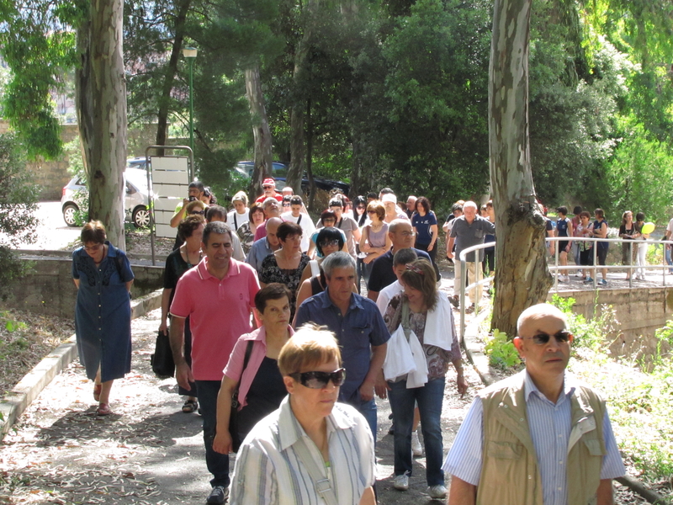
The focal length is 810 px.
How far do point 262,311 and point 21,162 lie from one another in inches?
384

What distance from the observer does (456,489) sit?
3322mm

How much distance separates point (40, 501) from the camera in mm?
5633

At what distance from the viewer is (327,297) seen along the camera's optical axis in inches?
208

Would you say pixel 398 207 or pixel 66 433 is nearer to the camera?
pixel 66 433

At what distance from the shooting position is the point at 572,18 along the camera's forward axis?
24.2 metres

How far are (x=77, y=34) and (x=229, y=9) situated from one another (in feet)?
27.7

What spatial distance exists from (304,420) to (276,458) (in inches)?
8.1

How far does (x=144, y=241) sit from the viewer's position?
21781mm

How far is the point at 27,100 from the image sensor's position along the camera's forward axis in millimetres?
16766

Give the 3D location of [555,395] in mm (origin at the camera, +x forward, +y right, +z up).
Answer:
(3334, 907, -590)

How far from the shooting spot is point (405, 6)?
26.7m

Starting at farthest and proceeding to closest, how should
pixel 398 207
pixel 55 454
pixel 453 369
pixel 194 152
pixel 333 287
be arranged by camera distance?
pixel 194 152 > pixel 398 207 > pixel 453 369 > pixel 55 454 > pixel 333 287

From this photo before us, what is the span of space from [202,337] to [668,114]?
33871 mm

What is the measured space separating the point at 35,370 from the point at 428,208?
766 centimetres

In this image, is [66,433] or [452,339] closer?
[452,339]

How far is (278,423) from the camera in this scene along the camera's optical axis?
9.68ft

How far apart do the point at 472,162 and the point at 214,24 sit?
8.60 m

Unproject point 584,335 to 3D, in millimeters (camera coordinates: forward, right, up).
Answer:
(11133, 3422, -1145)

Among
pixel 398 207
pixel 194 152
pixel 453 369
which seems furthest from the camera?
pixel 194 152

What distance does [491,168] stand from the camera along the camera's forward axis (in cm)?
1032

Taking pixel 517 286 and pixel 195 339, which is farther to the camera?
pixel 517 286

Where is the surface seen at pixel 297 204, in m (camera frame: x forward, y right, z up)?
(11.39, -0.55, 0.68)
